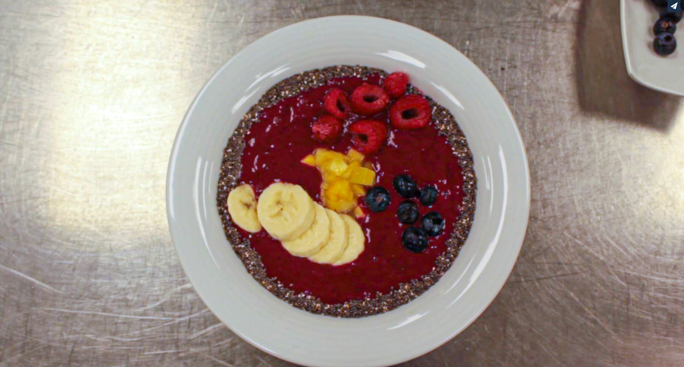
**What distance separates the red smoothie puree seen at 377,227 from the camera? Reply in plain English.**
That's 379 mm.

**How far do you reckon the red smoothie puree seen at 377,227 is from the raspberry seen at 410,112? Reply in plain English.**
Around 72 mm.

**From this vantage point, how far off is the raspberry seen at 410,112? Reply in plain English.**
Maybe 380 mm.

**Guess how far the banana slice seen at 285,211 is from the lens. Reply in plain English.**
Somewhere near 363 mm.

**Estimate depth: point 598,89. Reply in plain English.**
It's roughly 414 mm from the lens.

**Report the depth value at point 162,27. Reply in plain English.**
About 418 mm.

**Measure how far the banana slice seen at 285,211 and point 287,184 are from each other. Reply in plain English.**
~19 mm

